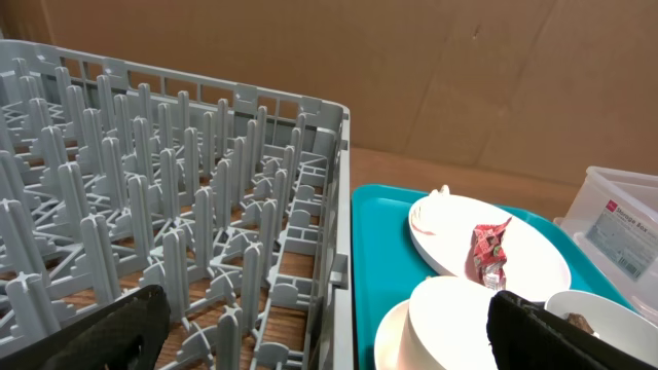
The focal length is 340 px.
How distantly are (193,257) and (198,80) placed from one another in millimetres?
267

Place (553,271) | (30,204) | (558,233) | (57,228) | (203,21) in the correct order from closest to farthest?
(57,228), (30,204), (553,271), (558,233), (203,21)

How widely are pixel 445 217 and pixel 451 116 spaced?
0.773 feet

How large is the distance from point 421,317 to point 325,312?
0.189ft

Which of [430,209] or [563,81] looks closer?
[430,209]

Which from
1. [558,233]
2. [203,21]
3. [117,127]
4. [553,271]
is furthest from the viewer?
[203,21]

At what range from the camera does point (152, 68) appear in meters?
0.454

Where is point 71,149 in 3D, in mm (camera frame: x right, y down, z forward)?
(-314, -45, 401)

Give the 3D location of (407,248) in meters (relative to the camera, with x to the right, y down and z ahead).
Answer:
(0.090, 0.072, 0.389)

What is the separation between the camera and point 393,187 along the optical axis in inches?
18.58

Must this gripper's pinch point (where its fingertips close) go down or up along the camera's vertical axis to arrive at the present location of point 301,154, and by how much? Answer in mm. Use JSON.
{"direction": "up", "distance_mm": 79}

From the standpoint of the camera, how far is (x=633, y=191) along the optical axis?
460 millimetres

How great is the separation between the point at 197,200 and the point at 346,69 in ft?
1.243

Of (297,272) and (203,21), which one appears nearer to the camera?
(297,272)

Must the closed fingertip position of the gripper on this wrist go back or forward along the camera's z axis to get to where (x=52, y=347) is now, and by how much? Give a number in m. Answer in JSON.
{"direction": "back", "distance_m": 0.035}

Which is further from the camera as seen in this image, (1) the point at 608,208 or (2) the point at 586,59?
(2) the point at 586,59

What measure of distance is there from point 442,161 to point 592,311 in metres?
0.376

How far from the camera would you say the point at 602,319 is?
29.7cm

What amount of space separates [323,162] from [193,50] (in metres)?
0.290

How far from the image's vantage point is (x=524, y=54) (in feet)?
1.752

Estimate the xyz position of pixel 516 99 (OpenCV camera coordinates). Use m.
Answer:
(0.322, -0.151, 0.573)

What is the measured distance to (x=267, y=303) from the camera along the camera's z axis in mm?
267

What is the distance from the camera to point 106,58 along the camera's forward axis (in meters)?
0.433

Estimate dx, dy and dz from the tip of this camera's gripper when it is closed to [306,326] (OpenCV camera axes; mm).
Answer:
(-18, 80, 175)

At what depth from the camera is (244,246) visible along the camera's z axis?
1.041 feet

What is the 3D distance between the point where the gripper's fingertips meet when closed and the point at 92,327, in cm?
5.5

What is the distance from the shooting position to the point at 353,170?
0.539 m
